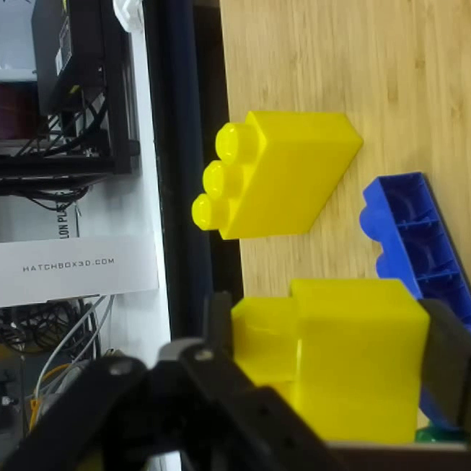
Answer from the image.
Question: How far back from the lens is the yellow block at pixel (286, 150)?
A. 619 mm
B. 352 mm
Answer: B

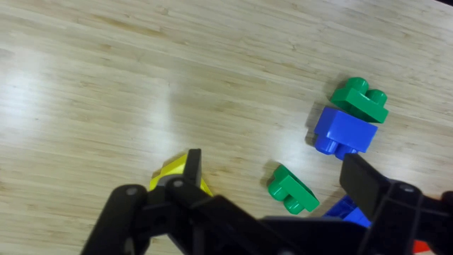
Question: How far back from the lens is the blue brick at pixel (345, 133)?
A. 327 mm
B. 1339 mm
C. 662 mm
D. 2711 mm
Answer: A

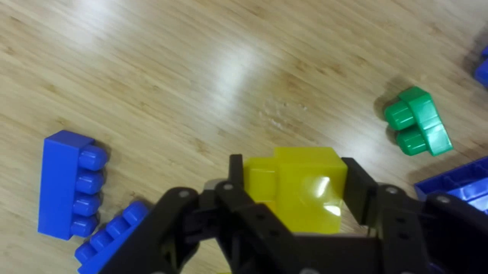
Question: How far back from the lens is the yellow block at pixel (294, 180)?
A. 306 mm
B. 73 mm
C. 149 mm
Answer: C

